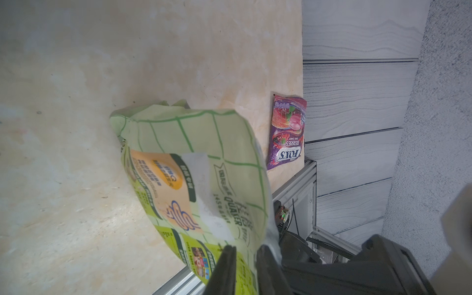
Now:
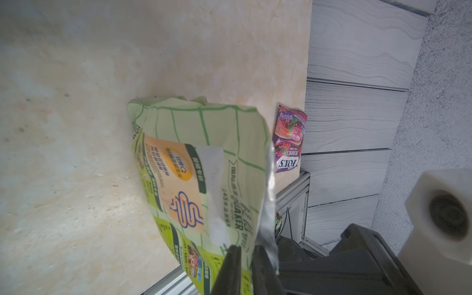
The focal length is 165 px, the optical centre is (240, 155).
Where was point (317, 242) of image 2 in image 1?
[329, 231]
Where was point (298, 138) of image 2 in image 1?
[298, 126]
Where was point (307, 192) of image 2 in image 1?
[314, 181]
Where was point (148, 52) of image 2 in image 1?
[120, 56]
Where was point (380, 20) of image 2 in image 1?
out of view
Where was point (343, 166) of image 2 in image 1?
[351, 151]
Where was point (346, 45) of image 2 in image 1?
[343, 18]
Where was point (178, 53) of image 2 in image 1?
[153, 53]
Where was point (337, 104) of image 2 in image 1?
[339, 85]
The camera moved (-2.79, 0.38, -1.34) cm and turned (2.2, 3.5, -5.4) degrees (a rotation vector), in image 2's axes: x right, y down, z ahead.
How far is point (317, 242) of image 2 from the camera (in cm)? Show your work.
In image 1: (329, 231)
Lens distortion: small, but non-square pixels can throw off triangulation
Depth by eye ≈ 66.4 cm
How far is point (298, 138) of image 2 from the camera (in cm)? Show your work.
In image 1: (298, 126)
Lens distortion: small
With the camera's turn undone = (298, 126) rotated by (-2.2, -3.5, 5.4) degrees = (289, 138)
Parallax in x = 289 - 298 = -9 px, too small to triangulate
Depth by eye ≈ 42.0 cm
